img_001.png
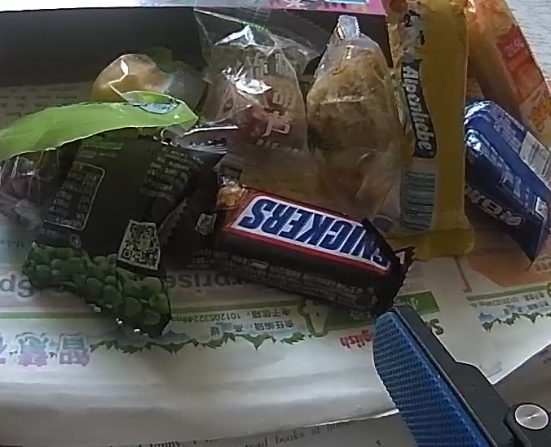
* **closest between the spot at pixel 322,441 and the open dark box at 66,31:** The spot at pixel 322,441
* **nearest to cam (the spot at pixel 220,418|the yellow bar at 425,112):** The spot at pixel 220,418
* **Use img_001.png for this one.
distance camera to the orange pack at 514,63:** 0.229 meters
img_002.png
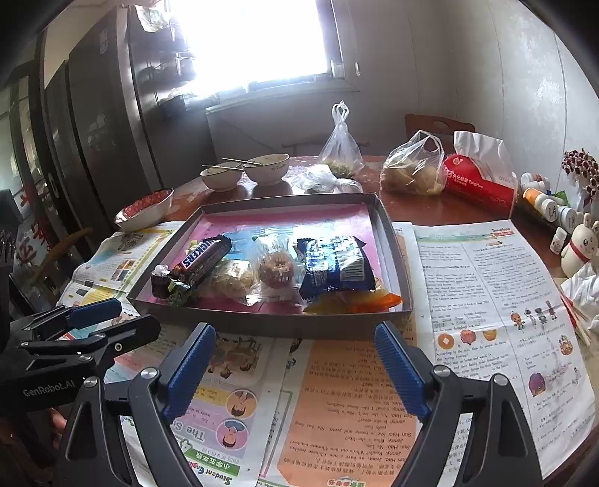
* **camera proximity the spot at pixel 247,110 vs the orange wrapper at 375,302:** The orange wrapper at 375,302
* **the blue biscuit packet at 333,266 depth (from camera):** 0.186 meters
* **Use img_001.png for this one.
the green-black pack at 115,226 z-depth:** 0.142 meters
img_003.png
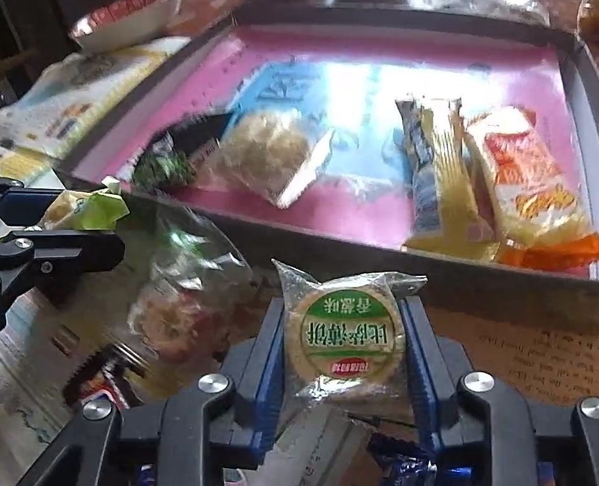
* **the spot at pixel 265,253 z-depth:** 0.168 meters
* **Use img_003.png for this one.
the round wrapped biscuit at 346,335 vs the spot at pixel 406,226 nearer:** The round wrapped biscuit at 346,335
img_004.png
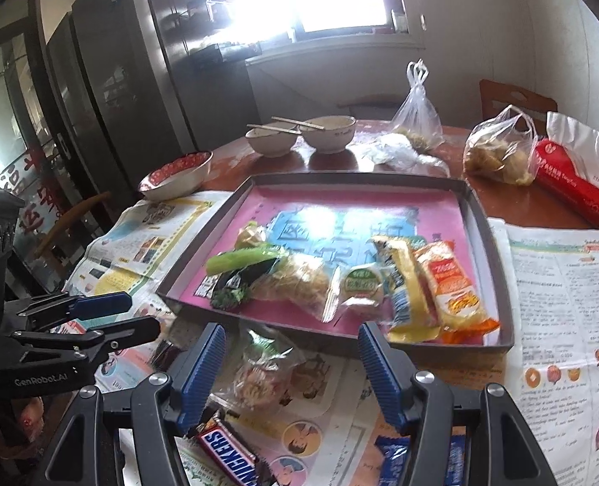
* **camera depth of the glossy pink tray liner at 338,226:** 0.290 meters
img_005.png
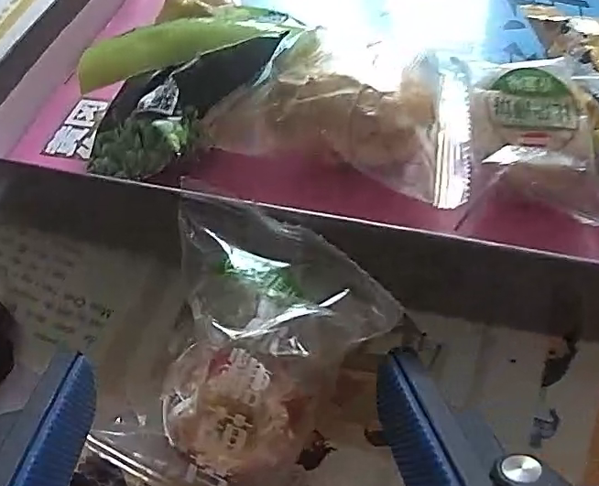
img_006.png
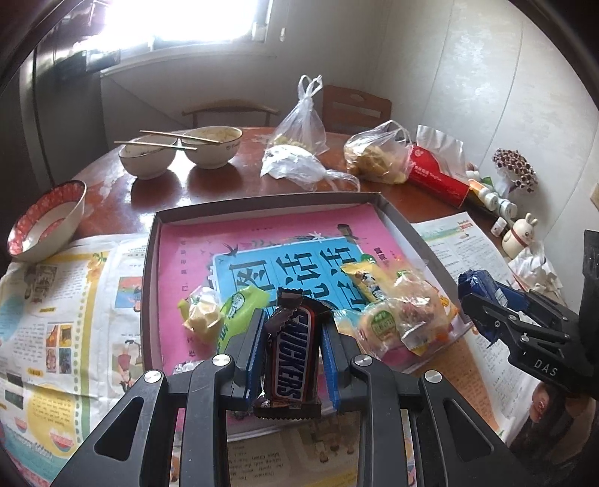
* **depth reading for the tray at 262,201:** 0.269 meters
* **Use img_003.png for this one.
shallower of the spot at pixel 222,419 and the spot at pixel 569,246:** The spot at pixel 222,419
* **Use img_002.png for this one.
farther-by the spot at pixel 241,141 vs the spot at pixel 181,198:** 0.687 meters
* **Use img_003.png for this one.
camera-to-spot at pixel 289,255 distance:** 0.161 meters
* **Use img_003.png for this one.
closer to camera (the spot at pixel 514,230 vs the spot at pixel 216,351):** The spot at pixel 514,230
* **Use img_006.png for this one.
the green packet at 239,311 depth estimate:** 0.140 meters
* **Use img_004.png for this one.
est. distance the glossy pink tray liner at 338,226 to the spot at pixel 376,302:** 0.128 meters
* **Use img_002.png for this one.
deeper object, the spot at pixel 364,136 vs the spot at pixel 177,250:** The spot at pixel 364,136
